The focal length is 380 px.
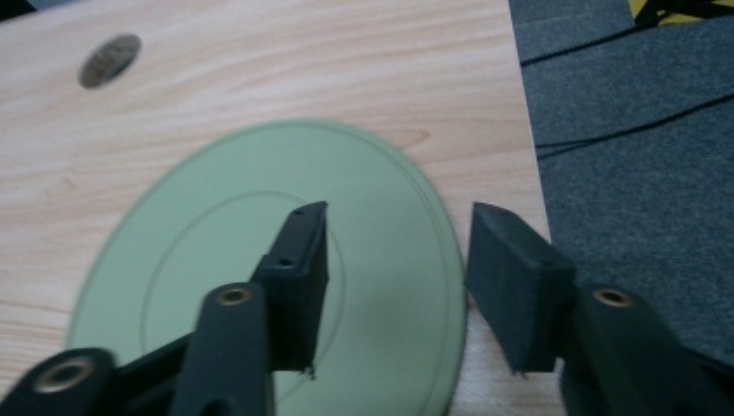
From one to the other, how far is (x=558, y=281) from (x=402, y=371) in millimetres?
62

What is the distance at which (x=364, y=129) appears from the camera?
164 millimetres

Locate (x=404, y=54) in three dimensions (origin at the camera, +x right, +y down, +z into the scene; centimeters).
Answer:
(1.8, -7.2, 17.7)

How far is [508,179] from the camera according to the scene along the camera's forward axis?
13.5cm

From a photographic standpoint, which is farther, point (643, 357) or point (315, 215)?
point (315, 215)

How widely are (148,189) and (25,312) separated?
0.078m

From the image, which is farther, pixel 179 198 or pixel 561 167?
pixel 561 167

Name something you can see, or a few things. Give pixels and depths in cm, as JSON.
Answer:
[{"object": "small dark round disc", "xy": [108, 59], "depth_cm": 26.3}]

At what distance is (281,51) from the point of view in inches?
8.00

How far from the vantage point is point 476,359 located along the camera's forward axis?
0.367ft

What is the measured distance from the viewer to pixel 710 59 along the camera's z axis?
2.674ft

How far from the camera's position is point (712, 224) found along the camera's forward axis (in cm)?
67.9

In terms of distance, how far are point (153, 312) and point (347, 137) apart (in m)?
0.104

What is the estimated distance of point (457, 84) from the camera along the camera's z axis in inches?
6.30

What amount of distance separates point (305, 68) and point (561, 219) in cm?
71.8

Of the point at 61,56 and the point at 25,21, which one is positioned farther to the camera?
the point at 25,21

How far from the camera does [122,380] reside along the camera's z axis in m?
0.058

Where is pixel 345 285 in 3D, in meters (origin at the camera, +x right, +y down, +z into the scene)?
(-0.007, 0.027, 0.129)
